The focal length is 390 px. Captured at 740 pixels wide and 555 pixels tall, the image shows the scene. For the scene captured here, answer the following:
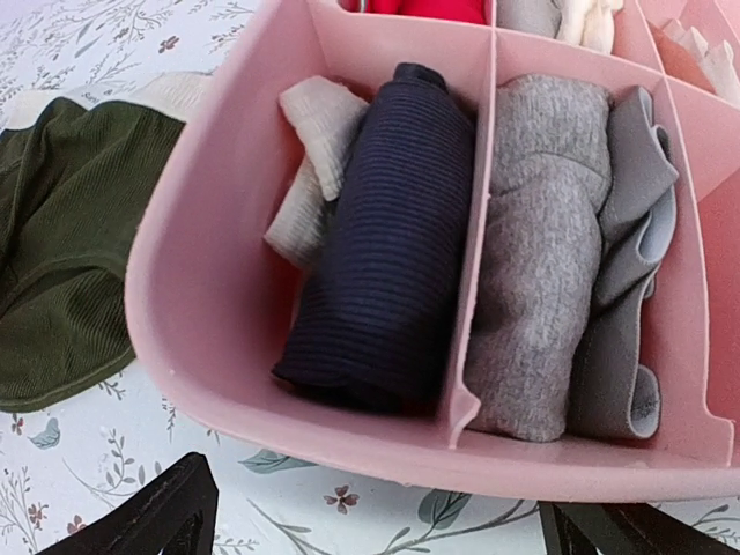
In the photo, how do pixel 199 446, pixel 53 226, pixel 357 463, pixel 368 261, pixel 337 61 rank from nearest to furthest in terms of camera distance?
pixel 357 463, pixel 368 261, pixel 337 61, pixel 199 446, pixel 53 226

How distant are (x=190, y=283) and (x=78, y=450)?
140 mm

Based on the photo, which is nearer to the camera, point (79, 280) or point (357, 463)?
point (357, 463)

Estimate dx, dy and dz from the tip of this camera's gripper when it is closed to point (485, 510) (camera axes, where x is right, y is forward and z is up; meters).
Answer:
(0.039, 0.026, -0.032)

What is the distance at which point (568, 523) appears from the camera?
75 millimetres

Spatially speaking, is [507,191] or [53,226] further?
[53,226]

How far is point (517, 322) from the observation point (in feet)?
0.275

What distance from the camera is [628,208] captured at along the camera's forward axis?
9.2 cm

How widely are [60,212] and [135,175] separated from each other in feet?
0.173

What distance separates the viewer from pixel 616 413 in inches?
3.09

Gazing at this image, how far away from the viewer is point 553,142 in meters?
0.099

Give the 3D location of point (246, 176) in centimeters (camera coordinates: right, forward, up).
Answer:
(-3.1, 9.1, 2.4)

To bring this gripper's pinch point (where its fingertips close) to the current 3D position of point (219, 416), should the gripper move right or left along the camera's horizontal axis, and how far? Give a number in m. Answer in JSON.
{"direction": "left", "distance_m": 0.025}

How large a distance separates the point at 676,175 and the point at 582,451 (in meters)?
0.074

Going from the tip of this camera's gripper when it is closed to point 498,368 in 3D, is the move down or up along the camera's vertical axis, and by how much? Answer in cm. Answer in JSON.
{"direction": "up", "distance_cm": 3.2}

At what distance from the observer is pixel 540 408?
77 millimetres

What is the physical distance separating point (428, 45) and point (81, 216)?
0.183 metres

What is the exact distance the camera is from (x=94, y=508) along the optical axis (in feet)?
0.412

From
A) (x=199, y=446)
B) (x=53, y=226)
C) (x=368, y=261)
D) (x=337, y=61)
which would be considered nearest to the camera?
(x=368, y=261)

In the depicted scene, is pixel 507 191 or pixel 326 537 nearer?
pixel 507 191

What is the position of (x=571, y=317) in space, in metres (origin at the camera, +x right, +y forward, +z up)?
(0.046, 0.083, -0.010)

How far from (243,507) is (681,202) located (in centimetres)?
17.5

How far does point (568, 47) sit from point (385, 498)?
158mm

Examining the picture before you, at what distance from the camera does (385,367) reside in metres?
0.079

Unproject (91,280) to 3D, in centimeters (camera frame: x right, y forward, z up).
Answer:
(-13.0, 15.1, -0.3)

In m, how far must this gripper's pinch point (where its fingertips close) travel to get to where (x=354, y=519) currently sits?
0.046

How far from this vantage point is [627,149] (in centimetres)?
9.4
